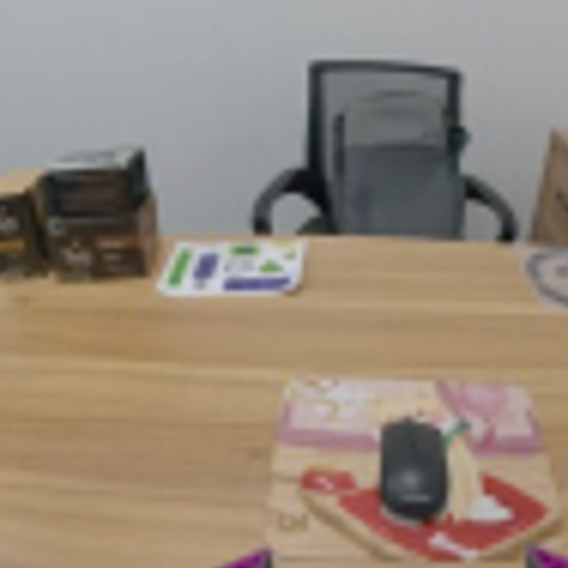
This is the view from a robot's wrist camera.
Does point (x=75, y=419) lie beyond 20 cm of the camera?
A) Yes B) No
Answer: A) Yes
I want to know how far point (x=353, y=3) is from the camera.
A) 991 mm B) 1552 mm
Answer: B) 1552 mm
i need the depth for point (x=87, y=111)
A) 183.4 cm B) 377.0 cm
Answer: A) 183.4 cm
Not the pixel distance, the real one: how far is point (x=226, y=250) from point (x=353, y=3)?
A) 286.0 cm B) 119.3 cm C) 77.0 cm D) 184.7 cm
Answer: B) 119.3 cm
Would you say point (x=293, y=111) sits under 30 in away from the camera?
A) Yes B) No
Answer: B) No
